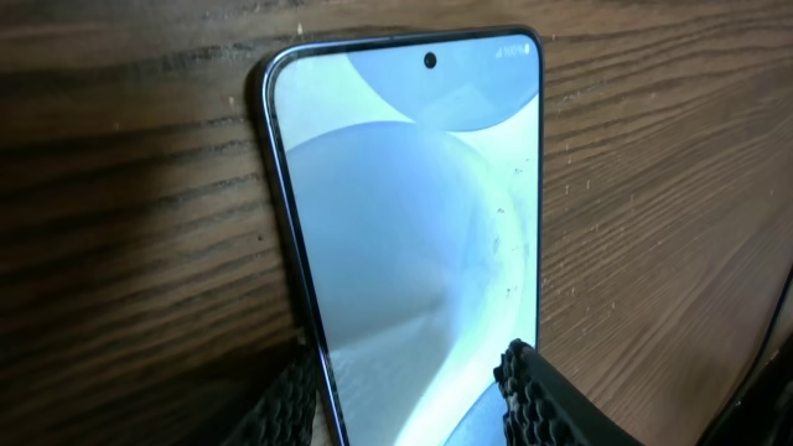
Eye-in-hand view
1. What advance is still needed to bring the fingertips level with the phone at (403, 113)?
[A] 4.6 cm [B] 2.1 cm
[B] 2.1 cm
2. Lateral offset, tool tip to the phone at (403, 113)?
right 0.2 cm
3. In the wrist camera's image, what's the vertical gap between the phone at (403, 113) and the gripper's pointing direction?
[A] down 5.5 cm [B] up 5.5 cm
[B] up 5.5 cm
